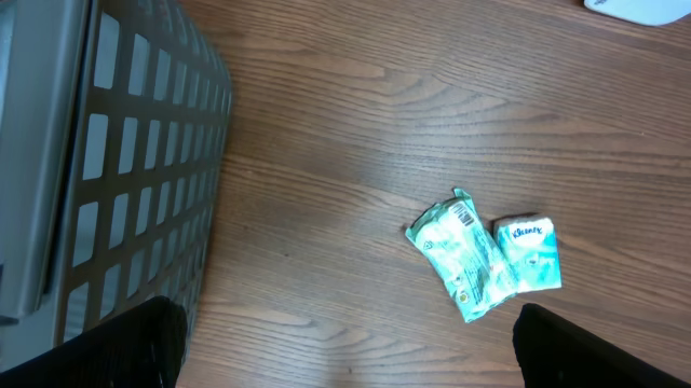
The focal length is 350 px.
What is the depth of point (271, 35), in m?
0.355
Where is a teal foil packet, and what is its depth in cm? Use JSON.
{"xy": [447, 233], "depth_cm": 35.7}
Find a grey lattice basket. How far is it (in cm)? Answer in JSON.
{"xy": [152, 95], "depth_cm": 17.2}
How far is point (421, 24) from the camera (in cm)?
35.2
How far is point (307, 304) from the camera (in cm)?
39.4
